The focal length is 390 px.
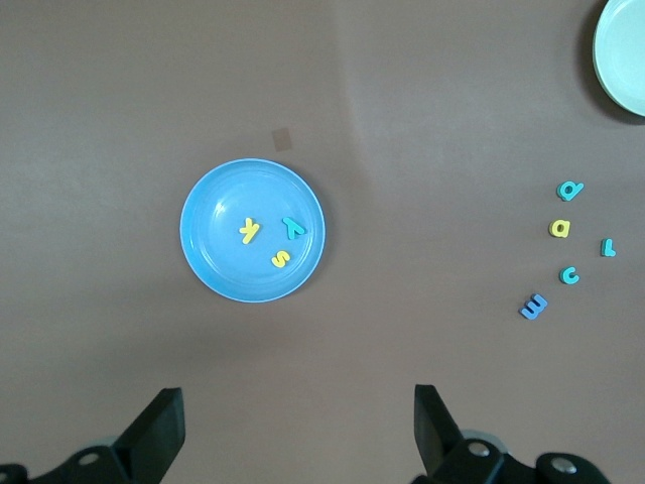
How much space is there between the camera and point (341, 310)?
1.884 feet

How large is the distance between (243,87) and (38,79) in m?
0.277

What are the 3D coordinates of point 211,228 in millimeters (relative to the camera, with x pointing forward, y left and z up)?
(546, 160, 25)

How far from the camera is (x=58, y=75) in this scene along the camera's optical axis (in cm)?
52.6

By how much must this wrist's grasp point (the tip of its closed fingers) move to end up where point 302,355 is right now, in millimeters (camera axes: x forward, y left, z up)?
(418, 24, -100)

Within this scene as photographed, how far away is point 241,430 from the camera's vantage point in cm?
59.5

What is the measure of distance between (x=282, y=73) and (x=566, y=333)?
0.563 metres

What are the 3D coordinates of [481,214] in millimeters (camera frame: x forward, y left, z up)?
(561, -224, 46)

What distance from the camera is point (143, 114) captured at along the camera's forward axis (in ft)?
1.754

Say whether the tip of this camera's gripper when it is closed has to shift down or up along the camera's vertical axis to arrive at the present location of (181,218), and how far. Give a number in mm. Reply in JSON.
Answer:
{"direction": "up", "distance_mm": 100}

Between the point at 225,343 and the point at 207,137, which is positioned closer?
the point at 207,137

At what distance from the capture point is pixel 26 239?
0.553 metres

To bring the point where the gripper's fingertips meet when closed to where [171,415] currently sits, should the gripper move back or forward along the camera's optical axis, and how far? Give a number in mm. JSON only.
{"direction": "back", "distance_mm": 26}

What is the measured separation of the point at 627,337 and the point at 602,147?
0.288 metres

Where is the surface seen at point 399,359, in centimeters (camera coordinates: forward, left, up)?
(58.5, -11.1, -17.0)

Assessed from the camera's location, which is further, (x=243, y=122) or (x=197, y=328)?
(x=197, y=328)

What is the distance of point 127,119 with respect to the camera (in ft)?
1.755

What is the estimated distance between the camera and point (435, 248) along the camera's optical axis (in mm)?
566

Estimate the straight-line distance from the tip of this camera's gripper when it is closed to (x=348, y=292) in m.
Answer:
0.409

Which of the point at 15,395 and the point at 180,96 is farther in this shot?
the point at 15,395

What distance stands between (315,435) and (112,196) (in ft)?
1.520

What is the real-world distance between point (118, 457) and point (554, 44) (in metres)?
0.659

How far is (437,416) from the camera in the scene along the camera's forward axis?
0.403 ft

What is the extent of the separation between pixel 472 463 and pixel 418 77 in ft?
1.743

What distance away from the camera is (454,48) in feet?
1.745
